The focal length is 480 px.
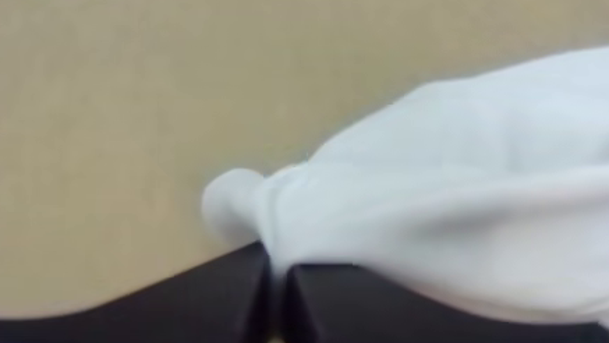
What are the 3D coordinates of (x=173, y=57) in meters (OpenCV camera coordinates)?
(-0.100, -0.086, 0.351)

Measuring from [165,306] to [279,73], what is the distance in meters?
0.293

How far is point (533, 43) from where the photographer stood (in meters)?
0.346

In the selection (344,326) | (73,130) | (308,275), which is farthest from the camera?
(73,130)

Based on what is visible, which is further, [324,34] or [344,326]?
[324,34]

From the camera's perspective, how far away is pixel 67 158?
1.041ft

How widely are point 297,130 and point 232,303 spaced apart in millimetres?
259

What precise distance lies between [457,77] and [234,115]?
163mm

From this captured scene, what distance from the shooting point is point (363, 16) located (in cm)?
36.1

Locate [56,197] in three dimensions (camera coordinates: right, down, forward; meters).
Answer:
(-0.172, 0.021, 0.305)

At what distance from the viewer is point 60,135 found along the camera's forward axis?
325mm

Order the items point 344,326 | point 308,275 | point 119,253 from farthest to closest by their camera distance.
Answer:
point 119,253, point 308,275, point 344,326

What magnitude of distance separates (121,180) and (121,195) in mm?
11

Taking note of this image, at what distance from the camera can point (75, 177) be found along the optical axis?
31.1 centimetres

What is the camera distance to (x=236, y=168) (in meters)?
0.309

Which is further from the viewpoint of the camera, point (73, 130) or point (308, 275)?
point (73, 130)

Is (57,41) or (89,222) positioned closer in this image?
(89,222)

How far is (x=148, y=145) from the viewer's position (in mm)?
320

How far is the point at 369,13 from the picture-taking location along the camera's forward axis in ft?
1.187

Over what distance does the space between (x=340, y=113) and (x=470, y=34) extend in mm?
128

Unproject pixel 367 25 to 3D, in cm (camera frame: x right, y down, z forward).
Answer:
(4.9, -11.1, 35.7)

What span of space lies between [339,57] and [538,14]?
182 mm

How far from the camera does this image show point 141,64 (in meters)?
0.349
